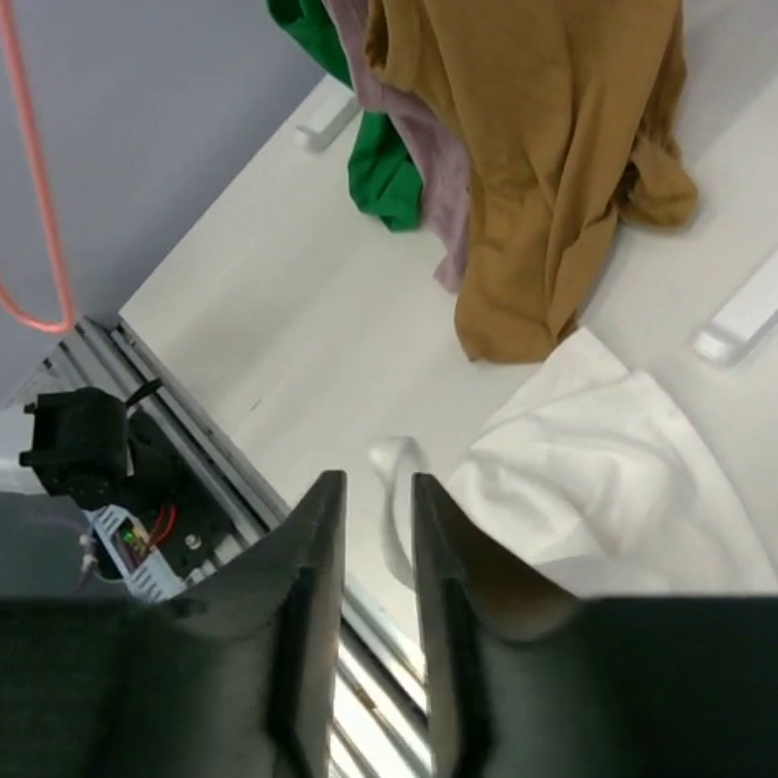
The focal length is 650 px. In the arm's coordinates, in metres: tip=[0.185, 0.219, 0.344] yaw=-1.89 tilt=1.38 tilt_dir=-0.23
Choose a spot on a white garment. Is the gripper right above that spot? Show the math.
White garment: pixel (588, 476)
Going straight down, the gripper lands at: (613, 646)
Error right in the picture ≈ 0.003 m
Error up in the picture ≈ 0.116 m
Picture right, in the arm's axes = (cos(yaw), sin(yaw)) = (cos(-1.89), sin(-1.89)) = (-0.314, -0.949)
Picture up, in the arm's axes = (-sin(yaw), cos(yaw)) = (0.949, -0.314)
Move = error right × picture right + error up × picture up = 0.003 × (-0.314, -0.949) + 0.116 × (0.949, -0.314) = (0.109, -0.039) m
Target = tip + move = (0.185, 0.219) + (0.109, -0.039) = (0.294, 0.180) m
Distance to move = √(0.109² + (-0.039)²) = 0.116 m
Lined up (within 0.02 m)? 0.116 ≥ 0.02, so no
